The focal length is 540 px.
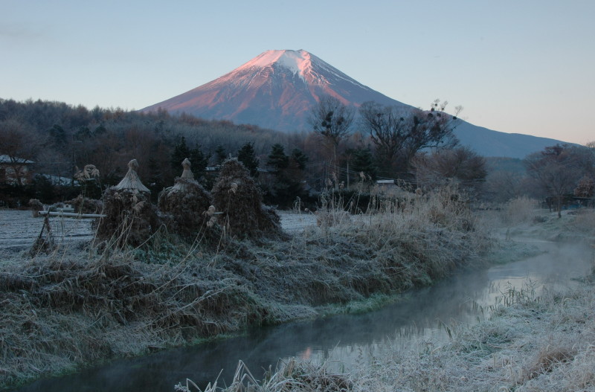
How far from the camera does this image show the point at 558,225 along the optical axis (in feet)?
85.0

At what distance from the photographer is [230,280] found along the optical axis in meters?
9.20

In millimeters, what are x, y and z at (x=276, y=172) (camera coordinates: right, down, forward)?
(-1364, -1483, 34500)

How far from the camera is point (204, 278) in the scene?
900 centimetres

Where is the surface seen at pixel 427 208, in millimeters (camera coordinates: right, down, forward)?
(4050, 395, 16734)

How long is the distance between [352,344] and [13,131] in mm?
29421

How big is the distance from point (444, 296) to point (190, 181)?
6125 millimetres

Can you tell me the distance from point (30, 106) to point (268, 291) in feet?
176

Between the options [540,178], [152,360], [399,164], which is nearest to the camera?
[152,360]

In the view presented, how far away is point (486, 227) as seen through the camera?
19.2m

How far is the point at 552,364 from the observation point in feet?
16.8

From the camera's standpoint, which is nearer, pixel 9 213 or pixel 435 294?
pixel 435 294

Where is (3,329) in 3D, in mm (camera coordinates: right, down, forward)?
(-3514, 1590, 6406)

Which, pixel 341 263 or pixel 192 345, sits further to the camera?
pixel 341 263

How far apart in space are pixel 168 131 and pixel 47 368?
41.0 m

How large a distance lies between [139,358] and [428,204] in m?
12.2

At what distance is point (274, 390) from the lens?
482 centimetres

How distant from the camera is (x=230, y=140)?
157 ft

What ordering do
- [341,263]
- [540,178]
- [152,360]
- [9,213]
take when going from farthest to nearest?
1. [540,178]
2. [9,213]
3. [341,263]
4. [152,360]

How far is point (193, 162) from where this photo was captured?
96.5 feet

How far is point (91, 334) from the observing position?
7.14 m

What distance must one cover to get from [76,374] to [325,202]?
9.02 metres

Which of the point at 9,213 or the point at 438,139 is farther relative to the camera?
the point at 438,139
